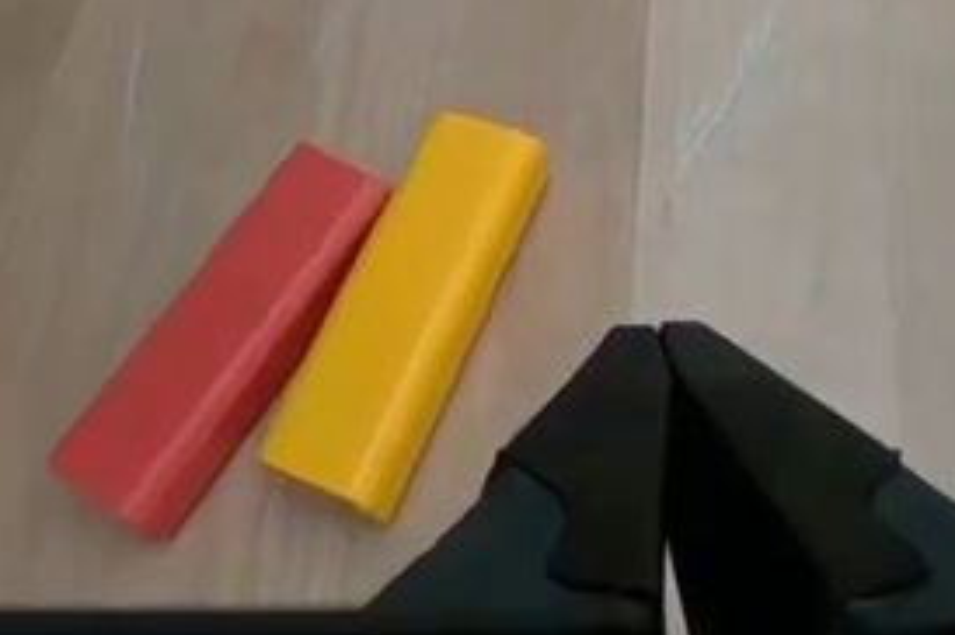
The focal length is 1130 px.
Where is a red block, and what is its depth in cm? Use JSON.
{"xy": [141, 455], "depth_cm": 19.6}
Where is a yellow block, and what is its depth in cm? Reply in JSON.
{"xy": [381, 368], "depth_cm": 19.5}
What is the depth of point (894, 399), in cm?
19.1
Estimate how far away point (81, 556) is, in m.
0.20
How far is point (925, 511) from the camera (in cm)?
6.9
